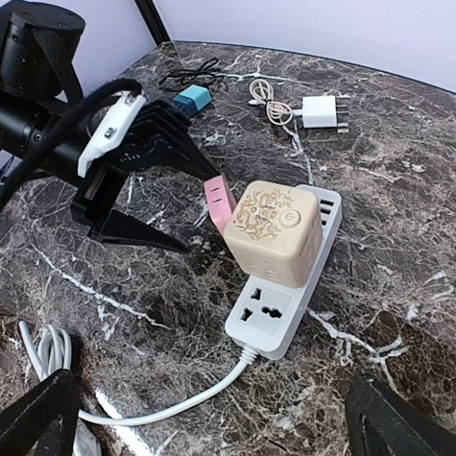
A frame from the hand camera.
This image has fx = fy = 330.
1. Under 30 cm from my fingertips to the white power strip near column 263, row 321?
Yes.
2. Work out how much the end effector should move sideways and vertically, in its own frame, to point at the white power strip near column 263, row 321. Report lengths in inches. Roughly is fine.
Right: 2 in, down: 3 in.
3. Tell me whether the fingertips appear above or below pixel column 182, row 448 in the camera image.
Above.
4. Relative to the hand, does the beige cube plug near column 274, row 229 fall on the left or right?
Right.
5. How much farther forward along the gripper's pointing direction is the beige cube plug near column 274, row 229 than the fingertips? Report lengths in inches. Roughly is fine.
Approximately 5 in.
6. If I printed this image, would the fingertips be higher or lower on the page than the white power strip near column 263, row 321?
Lower.
